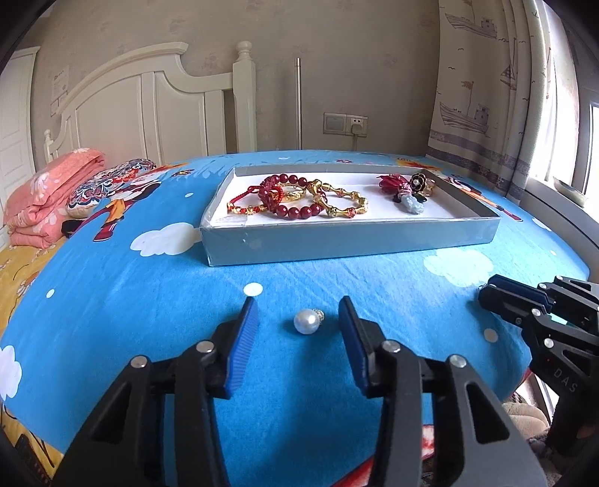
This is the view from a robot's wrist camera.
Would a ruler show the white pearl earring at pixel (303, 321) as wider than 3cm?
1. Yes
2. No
2
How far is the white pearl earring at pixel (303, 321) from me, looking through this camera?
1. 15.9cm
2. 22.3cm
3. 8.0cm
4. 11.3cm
4
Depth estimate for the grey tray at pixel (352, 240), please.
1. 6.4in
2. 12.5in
1
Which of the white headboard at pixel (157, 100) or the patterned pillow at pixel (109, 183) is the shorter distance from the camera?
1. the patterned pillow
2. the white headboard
1
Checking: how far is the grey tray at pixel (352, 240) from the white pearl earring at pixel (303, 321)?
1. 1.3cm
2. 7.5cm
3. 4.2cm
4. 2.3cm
2
